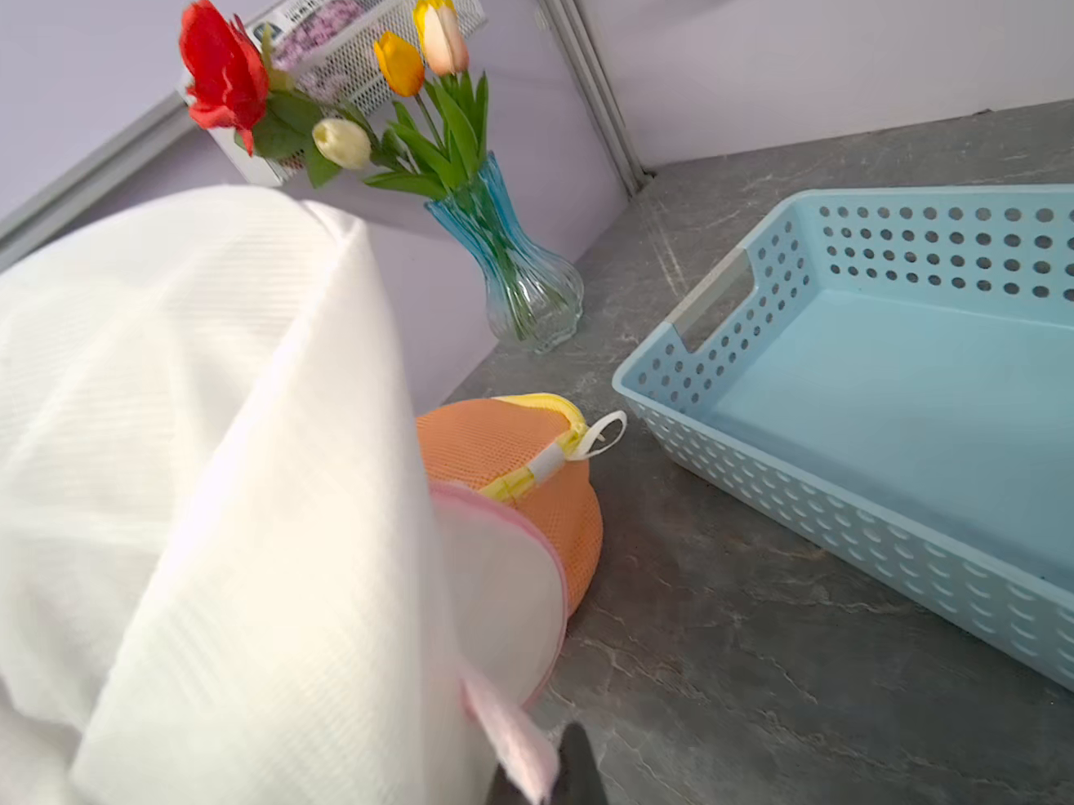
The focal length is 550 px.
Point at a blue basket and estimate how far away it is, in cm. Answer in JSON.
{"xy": [1000, 386], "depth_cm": 32.4}
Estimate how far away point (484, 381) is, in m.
0.676
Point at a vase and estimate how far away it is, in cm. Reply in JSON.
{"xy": [531, 281], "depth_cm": 61.5}
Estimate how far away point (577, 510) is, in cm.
37.6
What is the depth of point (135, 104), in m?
0.532
